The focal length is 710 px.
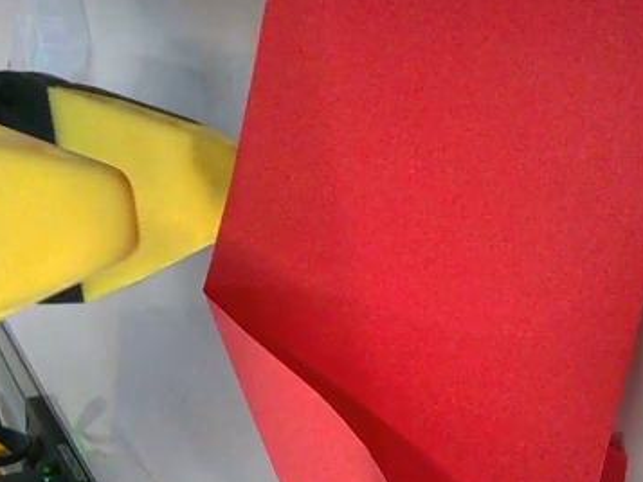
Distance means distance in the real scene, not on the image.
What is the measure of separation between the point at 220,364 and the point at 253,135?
0.109m

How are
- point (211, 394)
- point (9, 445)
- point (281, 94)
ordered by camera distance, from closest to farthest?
point (281, 94) < point (211, 394) < point (9, 445)

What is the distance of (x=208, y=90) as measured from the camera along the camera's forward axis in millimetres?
241

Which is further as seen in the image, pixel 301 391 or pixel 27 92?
pixel 27 92

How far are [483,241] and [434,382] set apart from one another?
0.090ft

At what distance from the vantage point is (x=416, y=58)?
131 mm

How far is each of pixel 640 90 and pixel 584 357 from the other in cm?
4.1

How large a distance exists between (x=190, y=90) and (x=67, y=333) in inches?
9.09

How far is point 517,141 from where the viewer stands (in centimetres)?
11.7

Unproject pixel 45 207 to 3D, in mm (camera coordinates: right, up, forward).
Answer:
(-44, 5, 118)

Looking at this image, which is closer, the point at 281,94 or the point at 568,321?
the point at 568,321

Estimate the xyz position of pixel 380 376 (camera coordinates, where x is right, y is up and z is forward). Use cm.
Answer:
(1.2, -2.6, 13.6)

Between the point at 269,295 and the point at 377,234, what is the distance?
1.17 inches

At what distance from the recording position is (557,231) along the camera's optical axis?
111mm

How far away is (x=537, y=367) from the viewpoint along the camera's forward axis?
113 mm

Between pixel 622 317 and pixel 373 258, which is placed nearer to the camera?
pixel 622 317

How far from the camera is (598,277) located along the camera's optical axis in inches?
4.20

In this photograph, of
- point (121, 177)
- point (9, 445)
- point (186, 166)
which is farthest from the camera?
point (9, 445)

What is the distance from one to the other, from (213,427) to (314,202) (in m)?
0.134

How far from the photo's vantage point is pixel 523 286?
4.53 inches

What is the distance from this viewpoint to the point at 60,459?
43.8 centimetres

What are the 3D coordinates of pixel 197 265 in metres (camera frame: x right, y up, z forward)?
(-0.044, -0.009, 0.257)

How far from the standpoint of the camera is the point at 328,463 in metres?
0.139
